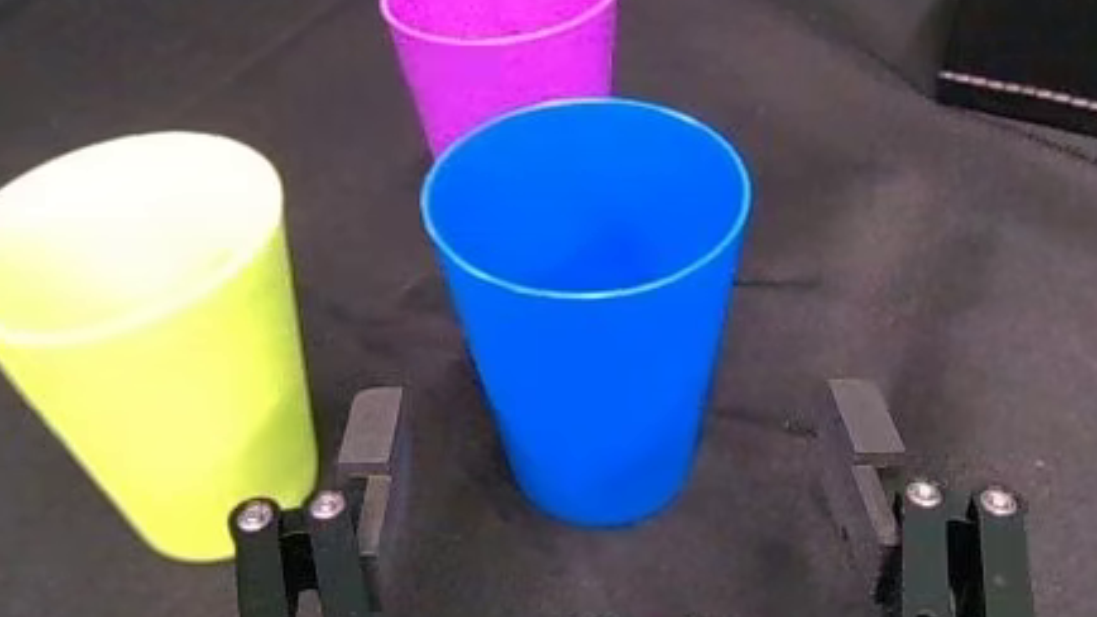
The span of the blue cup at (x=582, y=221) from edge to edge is 2.2 inches.
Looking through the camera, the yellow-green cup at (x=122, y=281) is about 8.8 inches away.
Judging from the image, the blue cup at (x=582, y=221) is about 3.6 inches long.
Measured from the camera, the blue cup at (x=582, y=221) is 9.1 inches away.
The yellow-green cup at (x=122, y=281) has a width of 2.3 inches.
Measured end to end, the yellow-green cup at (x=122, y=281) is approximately 3.6 inches.
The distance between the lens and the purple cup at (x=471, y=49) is 9.3 inches.
